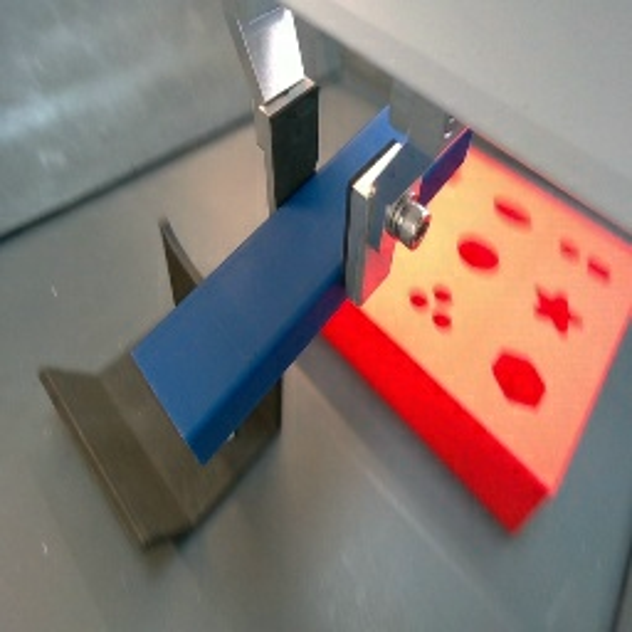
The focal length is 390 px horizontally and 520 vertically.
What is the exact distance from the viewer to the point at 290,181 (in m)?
0.16

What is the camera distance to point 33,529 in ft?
0.76

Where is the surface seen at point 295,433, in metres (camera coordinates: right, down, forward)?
(-0.010, 0.064, 0.279)

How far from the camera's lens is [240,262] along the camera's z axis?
0.14 meters

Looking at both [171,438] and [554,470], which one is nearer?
[554,470]

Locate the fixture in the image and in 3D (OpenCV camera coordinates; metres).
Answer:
(124, 433), at (-0.123, 0.059, 0.255)

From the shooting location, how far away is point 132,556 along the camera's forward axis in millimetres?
228

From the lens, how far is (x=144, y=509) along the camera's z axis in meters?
0.21

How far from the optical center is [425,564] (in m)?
0.24

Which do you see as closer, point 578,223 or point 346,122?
point 578,223

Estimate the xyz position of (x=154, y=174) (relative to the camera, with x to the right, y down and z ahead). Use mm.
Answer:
(-175, -120, 434)

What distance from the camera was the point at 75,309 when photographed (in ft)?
1.06

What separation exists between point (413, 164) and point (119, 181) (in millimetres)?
389

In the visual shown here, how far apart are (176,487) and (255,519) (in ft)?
0.17

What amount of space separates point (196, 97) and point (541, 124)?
1.575 feet

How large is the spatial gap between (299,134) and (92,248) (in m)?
0.29

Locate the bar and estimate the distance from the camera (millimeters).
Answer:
(257, 309), 135 millimeters

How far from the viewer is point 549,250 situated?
1.083 ft

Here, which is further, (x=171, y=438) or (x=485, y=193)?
(x=485, y=193)
